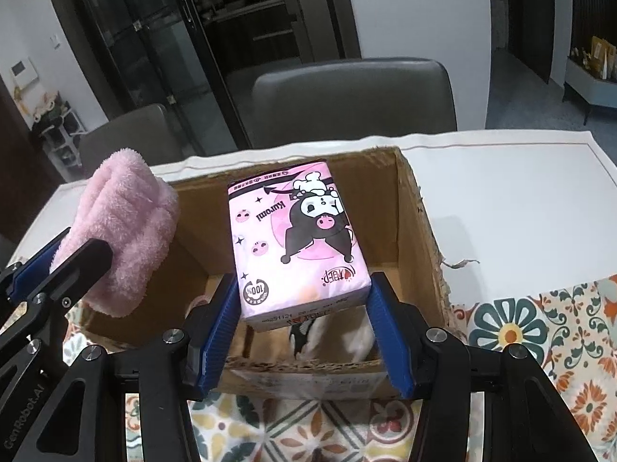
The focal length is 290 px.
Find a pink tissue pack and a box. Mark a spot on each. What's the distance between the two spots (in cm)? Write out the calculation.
Pink tissue pack: pixel (300, 263), depth ≈ 11.3 cm
Box: pixel (376, 182), depth ≈ 21.7 cm
Gap across the image ≈ 6.9 cm
Depth gap = 21.7 - 11.3 = 10.4 cm
Total distance = sqrt(gap across the image^2 + depth gap^2) = sqrt(6.9^2 + 10.4^2) = 12.5 cm
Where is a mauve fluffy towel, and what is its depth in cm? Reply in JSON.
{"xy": [126, 208], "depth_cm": 12.9}
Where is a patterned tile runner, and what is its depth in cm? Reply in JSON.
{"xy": [318, 443], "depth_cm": 18.6}
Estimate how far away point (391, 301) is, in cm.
9.4
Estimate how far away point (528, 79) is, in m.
1.852
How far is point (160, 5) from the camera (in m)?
1.098
